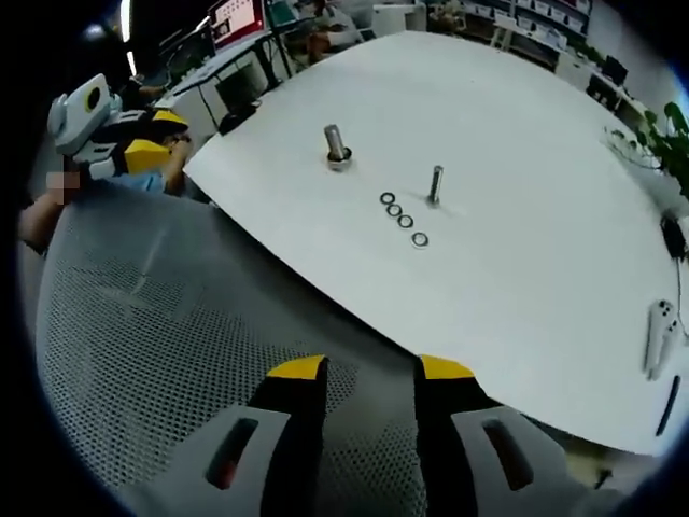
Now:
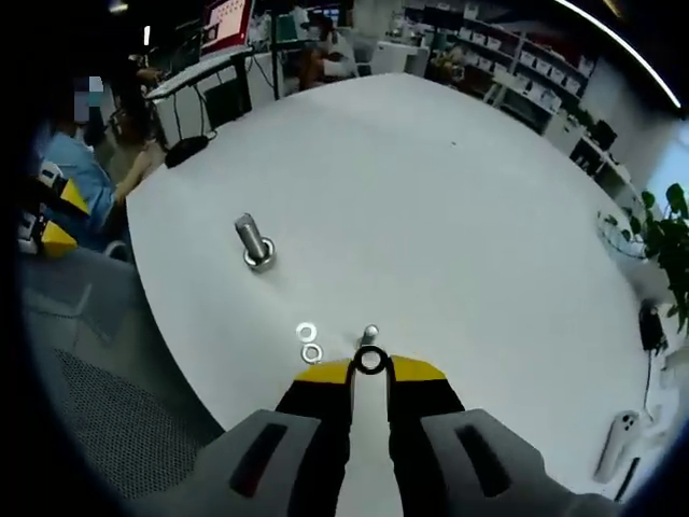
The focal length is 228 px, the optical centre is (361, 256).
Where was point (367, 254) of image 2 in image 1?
[419, 148]
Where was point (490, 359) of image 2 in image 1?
[527, 212]
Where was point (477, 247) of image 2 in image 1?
[498, 141]
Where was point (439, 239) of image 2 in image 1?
[469, 137]
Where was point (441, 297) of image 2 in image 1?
[479, 170]
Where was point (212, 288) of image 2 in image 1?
[301, 189]
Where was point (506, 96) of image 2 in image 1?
[512, 39]
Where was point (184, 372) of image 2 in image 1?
[281, 256]
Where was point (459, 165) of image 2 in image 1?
[473, 92]
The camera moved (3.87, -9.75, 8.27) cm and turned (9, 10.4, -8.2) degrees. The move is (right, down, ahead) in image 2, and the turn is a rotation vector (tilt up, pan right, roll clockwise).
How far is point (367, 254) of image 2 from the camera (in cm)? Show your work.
In image 1: (419, 148)
Lens distortion: too large to triangulate
Depth by eye ≈ 25.3 cm
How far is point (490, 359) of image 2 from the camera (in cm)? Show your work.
In image 1: (527, 212)
Lens distortion: too large to triangulate
Depth by eye ≈ 19.5 cm
